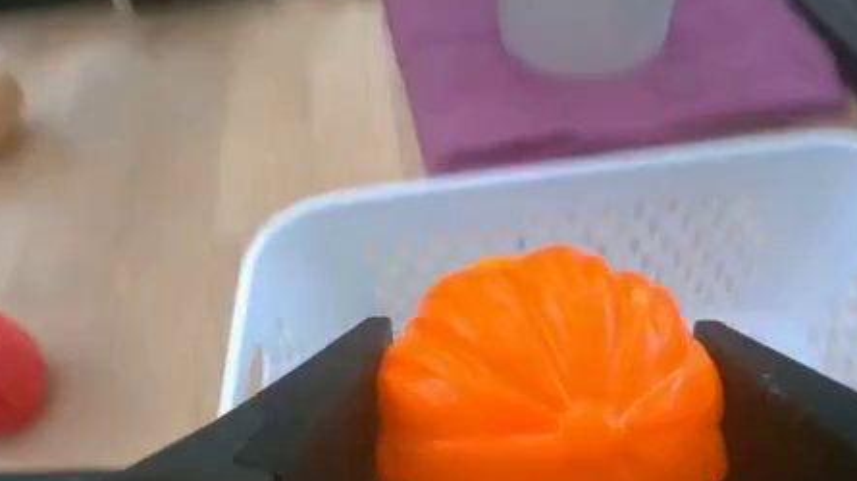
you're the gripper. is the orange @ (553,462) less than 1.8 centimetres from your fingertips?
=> No
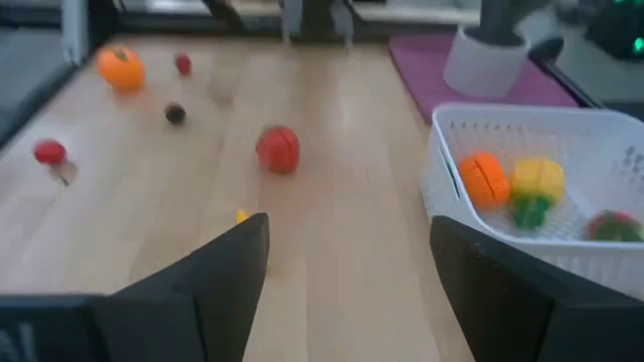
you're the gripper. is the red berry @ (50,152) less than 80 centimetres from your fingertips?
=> Yes
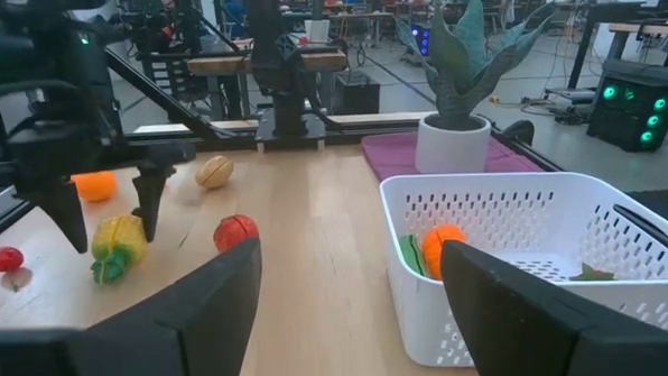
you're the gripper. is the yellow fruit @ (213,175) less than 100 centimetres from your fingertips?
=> Yes
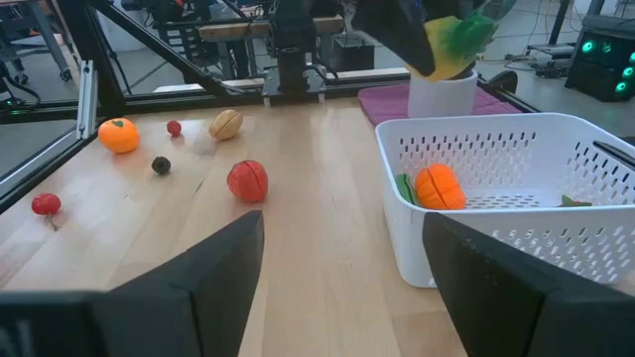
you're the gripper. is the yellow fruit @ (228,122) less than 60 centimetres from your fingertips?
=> Yes
